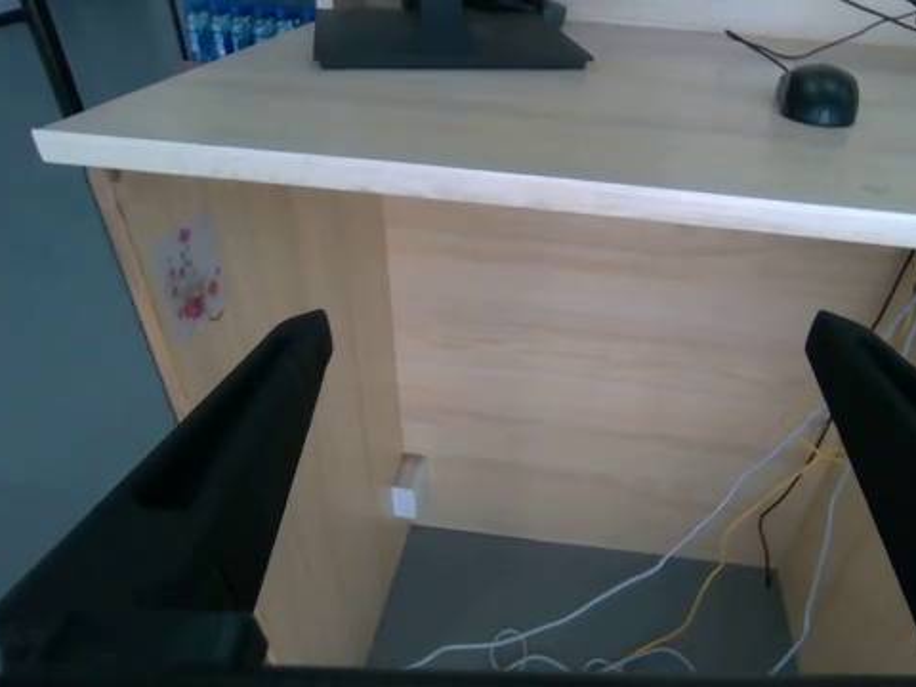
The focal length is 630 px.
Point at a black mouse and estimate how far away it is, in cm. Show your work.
Location: (819, 86)
Opposite edges: (777, 88), (858, 100)
Size in pixels = √((858 - 777)² + (100 - 88)²) = 82 px
Actual size ≈ 5.4 cm
Distance from the camera = focal length × actual size / size in pixels = 630 × 5.4 / 82 = 41.5 cm
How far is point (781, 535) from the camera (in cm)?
110.5
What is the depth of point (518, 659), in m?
1.051
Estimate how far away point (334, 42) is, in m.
0.503
